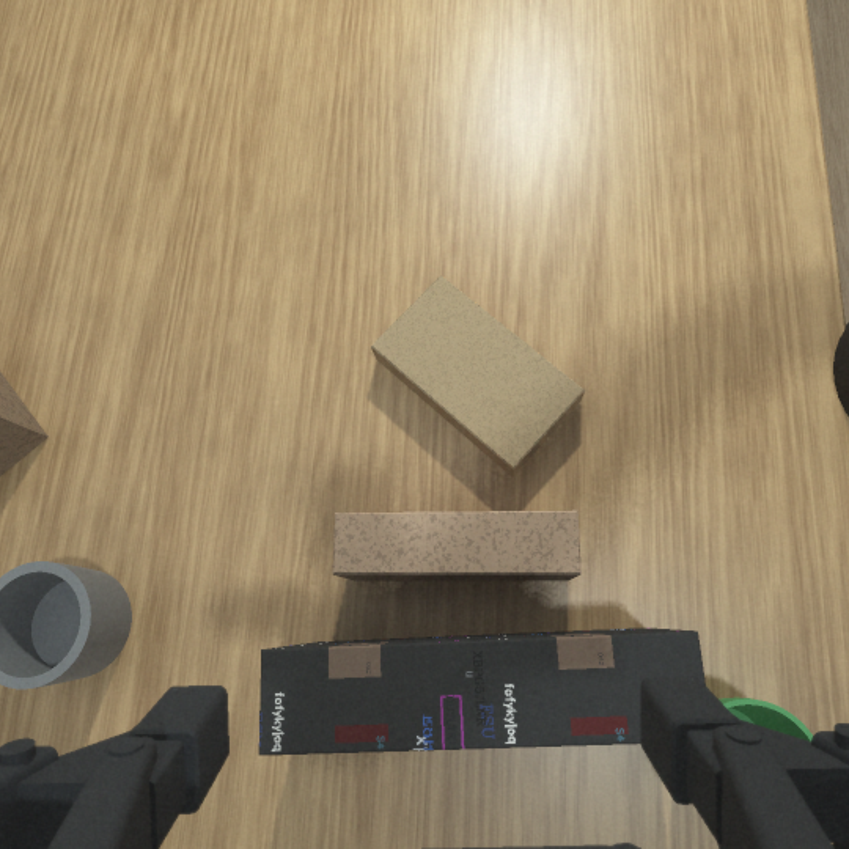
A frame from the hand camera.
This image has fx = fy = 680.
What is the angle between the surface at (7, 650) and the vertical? around 1°
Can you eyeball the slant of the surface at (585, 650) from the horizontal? around 0°
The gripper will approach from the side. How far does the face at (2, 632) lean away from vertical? around 1°
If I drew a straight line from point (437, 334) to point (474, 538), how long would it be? around 0.110 meters
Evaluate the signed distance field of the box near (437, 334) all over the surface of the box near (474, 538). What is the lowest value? around 0.024 meters
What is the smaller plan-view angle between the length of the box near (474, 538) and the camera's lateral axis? around 0°
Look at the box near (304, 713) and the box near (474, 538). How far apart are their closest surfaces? around 0.022 meters
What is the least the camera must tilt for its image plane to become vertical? around 73°
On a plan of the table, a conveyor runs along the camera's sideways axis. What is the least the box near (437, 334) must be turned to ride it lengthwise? around 43°
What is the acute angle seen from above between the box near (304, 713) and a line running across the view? around 2°
